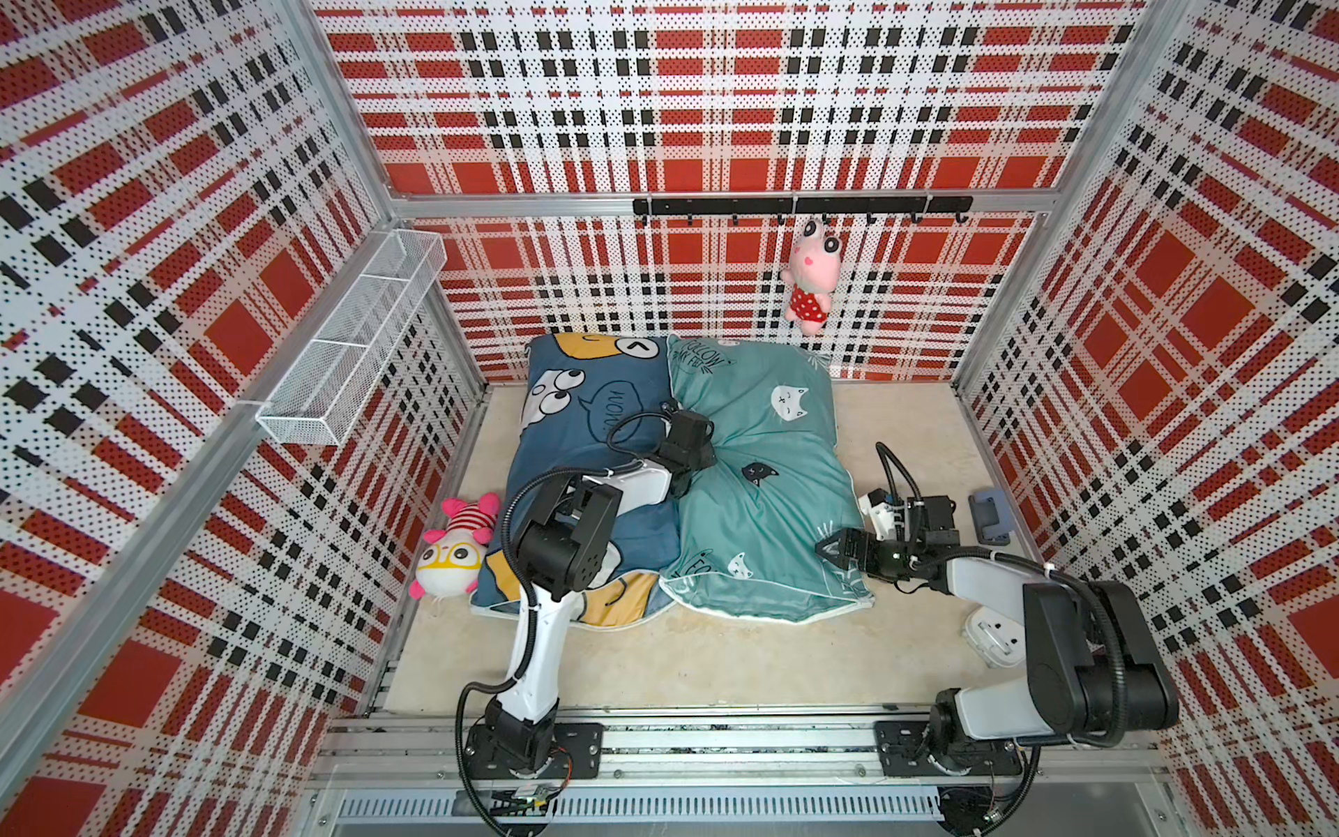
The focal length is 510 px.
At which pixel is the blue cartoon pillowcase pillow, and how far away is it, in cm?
(590, 400), 99.7 cm
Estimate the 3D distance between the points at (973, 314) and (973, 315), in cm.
0.3
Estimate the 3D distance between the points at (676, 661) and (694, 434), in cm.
37.3
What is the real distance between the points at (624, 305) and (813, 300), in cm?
41.3
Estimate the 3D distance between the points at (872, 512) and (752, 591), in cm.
25.0
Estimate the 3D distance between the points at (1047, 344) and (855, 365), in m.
0.401
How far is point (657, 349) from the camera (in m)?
1.154
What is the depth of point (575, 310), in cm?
113.1
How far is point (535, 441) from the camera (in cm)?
96.2
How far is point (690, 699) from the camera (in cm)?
79.9
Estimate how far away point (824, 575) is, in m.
0.873
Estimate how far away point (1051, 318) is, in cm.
96.4
